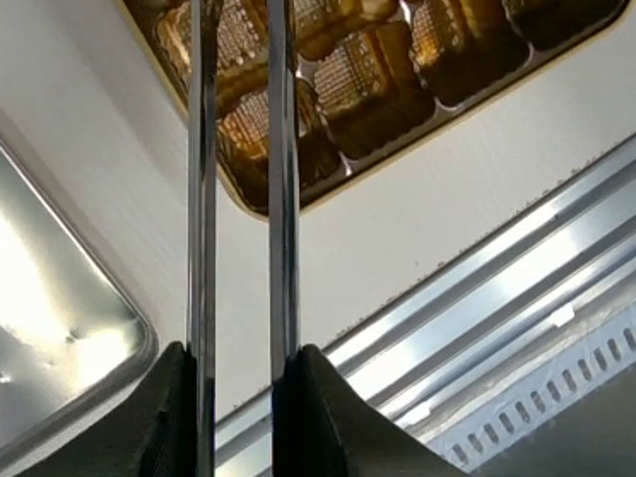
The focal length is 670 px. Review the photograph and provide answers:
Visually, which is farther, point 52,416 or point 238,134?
point 52,416

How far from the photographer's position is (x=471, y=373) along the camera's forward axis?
0.388 m

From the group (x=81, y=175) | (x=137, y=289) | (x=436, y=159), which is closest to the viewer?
(x=81, y=175)

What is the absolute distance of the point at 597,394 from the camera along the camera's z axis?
41.9 cm

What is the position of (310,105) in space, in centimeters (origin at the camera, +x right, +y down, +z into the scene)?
(-0.4, -5.6, 28.7)

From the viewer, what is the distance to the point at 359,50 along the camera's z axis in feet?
0.934

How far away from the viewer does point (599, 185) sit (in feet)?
1.220

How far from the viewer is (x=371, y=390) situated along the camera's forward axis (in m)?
0.374

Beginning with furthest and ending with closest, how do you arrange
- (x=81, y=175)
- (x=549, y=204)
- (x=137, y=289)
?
(x=549, y=204) → (x=137, y=289) → (x=81, y=175)

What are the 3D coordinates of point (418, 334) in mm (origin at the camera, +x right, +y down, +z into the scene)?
(54, 53, 370)

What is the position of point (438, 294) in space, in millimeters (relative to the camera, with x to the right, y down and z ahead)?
(64, 31, 367)

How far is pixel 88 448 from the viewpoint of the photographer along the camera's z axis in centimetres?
8.5

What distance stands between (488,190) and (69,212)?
0.208m

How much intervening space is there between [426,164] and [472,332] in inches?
4.03

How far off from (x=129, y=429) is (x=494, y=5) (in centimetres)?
24.5

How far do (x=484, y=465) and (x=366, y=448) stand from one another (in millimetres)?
357

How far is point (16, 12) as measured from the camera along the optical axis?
0.268 m

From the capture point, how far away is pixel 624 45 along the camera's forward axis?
0.349 metres

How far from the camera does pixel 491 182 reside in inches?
13.92

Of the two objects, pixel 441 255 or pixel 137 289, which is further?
pixel 441 255

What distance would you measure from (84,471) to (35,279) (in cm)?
25.0

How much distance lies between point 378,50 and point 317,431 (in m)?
0.222

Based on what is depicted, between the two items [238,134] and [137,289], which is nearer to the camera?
[238,134]
